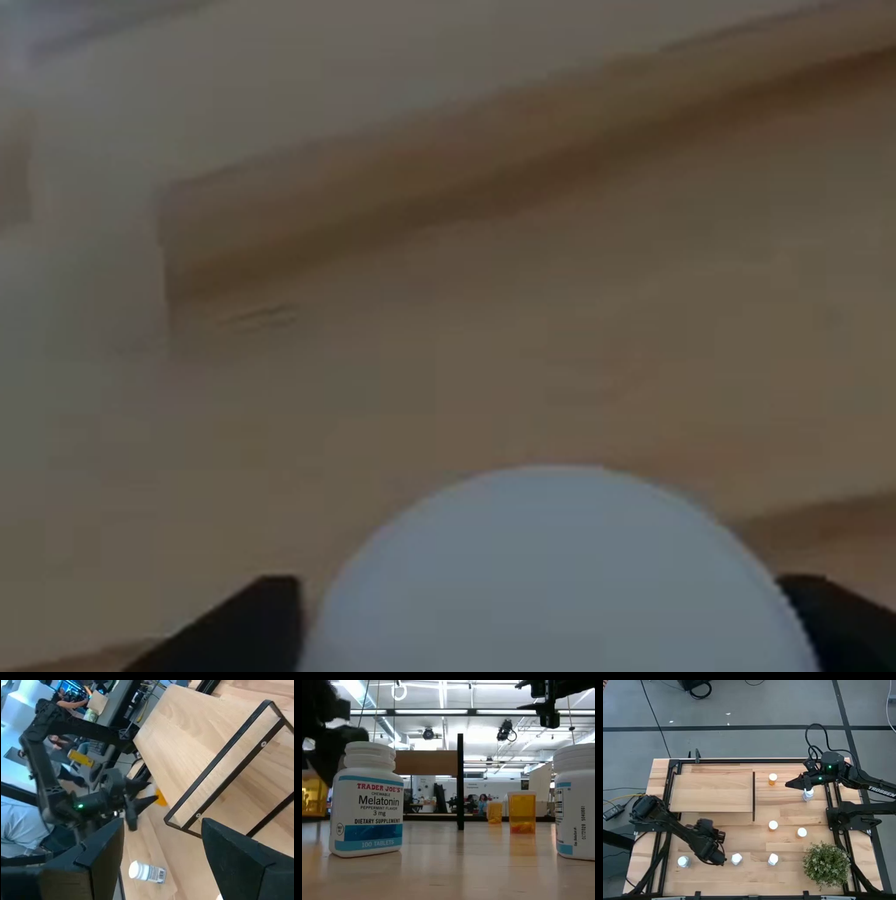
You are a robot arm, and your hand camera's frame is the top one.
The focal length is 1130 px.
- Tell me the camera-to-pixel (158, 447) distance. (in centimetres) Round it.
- About 21 centimeters.
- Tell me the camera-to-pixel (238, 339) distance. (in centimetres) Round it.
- About 22 centimeters.
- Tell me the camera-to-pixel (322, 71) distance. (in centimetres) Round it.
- About 24 centimeters.
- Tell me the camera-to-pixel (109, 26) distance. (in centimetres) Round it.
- About 26 centimeters.
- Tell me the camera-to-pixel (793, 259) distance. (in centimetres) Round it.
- About 20 centimeters.
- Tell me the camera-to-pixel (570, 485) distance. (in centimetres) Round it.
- About 10 centimeters.
